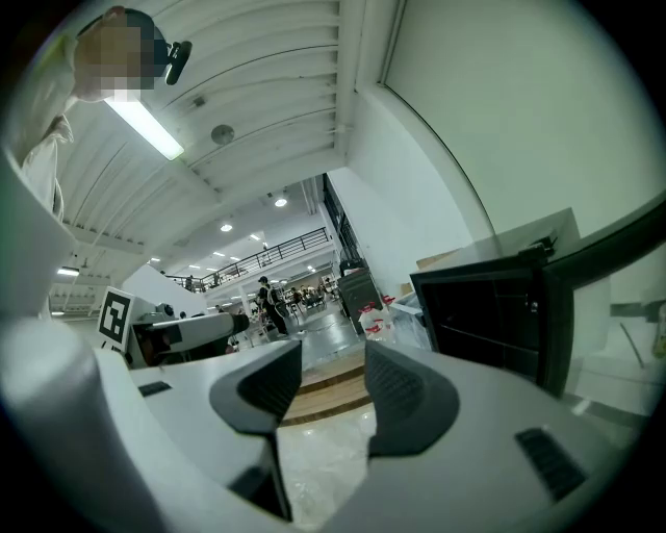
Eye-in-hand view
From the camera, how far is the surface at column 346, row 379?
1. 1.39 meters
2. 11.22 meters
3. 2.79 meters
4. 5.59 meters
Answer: 1. 1.39 meters
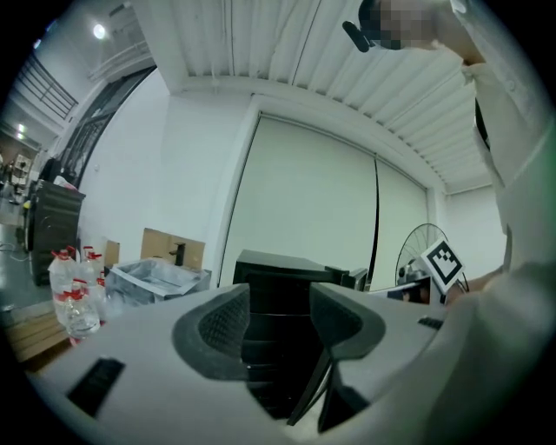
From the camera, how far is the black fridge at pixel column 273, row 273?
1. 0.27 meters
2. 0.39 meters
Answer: 2. 0.39 meters
